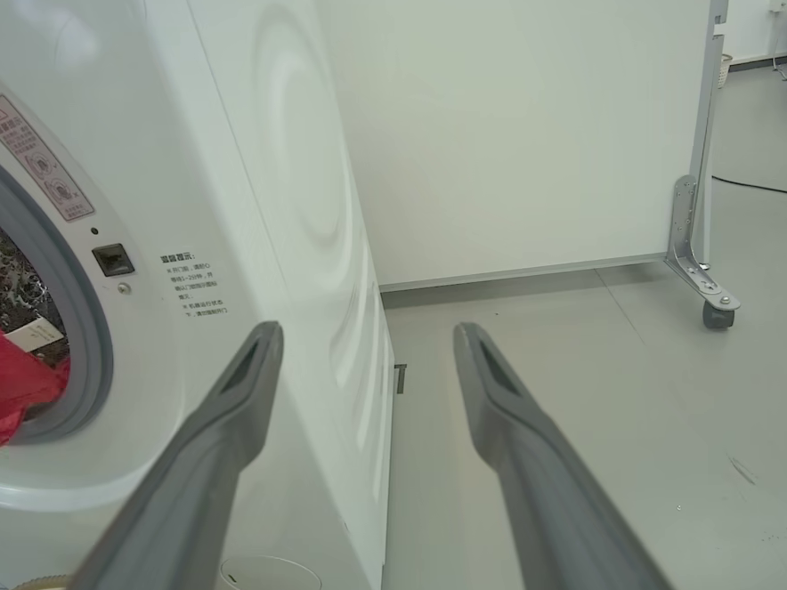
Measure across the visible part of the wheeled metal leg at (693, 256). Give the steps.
Physical size ≈ 25.6 cm
Edge pixels: (673, 198), (718, 328)
Size in pixels = √((718 - 673)² + (328 - 198)²) = 138 px
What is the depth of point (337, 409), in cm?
42.5
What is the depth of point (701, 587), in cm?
44.9
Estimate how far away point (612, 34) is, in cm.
67.4
